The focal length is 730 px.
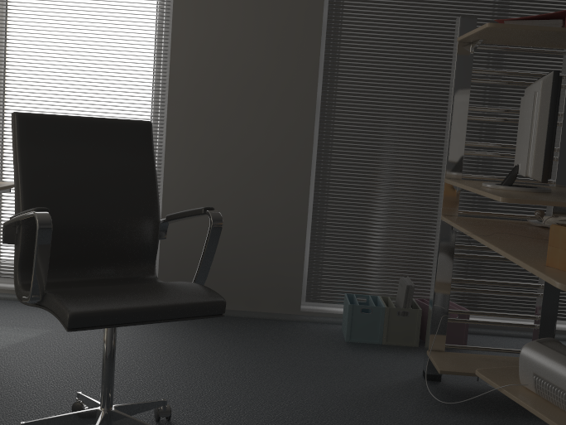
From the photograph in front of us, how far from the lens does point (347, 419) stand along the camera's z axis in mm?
2736

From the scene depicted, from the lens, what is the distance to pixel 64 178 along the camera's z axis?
2.40 m

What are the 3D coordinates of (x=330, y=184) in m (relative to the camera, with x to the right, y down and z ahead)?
(0.26, -0.16, 4.06)

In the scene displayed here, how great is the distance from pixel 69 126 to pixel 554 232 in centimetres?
156

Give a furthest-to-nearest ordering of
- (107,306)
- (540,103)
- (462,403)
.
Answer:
(462,403), (540,103), (107,306)

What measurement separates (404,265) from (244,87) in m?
1.32

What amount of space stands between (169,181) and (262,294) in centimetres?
80

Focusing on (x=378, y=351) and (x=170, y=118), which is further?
(x=170, y=118)

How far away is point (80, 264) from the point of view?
2.45m

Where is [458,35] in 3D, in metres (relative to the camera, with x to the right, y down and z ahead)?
(0.73, -0.74, 3.06)

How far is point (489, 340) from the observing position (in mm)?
3952

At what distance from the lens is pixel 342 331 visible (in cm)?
390

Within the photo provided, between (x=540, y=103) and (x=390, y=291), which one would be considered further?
(x=390, y=291)

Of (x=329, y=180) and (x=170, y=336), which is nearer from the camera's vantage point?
(x=170, y=336)

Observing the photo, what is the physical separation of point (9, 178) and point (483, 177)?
8.33 feet

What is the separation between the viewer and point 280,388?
118 inches

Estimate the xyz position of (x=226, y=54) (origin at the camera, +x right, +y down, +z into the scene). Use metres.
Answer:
(-0.30, -0.84, 3.91)

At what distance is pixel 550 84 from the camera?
2.44 m

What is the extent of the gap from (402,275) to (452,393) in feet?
3.60

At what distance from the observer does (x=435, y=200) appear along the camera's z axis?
160 inches

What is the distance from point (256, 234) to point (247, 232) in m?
0.06

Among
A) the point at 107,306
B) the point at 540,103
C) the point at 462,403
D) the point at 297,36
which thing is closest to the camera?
the point at 107,306

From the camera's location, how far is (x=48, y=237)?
6.60 feet
